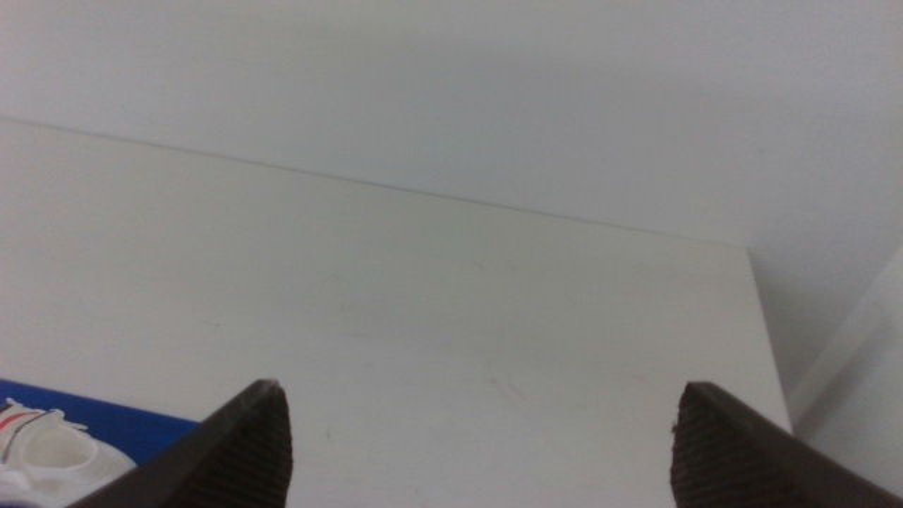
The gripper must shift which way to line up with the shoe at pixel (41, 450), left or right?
Left

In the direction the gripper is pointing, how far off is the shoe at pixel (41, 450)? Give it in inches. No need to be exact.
About 9 in

